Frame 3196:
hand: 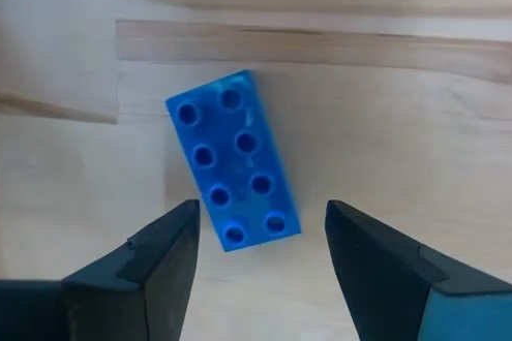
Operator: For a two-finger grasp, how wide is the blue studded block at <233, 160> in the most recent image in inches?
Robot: Approximately 1.2 inches.
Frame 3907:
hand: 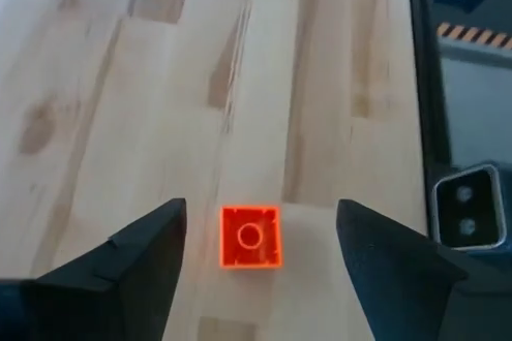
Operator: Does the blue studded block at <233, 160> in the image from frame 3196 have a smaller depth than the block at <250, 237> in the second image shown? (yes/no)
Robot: Yes.
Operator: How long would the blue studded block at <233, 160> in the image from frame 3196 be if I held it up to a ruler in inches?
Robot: Approximately 2.4 inches.
